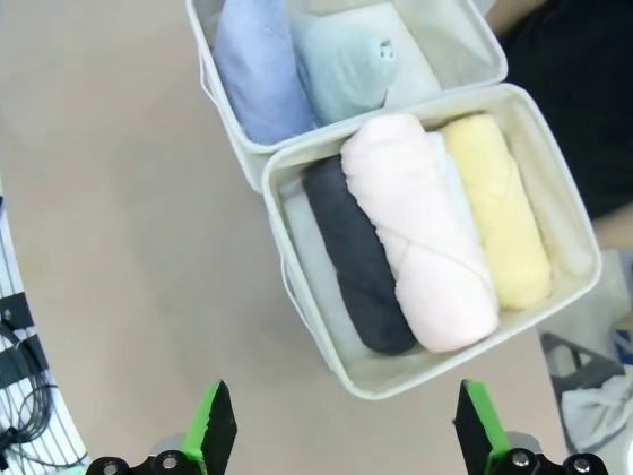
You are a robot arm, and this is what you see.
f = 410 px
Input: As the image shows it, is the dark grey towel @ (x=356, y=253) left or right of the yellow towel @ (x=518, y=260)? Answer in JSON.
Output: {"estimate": "left"}
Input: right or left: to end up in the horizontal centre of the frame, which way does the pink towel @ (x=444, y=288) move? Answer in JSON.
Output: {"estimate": "left"}
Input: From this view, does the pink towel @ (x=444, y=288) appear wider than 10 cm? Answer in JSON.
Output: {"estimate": false}
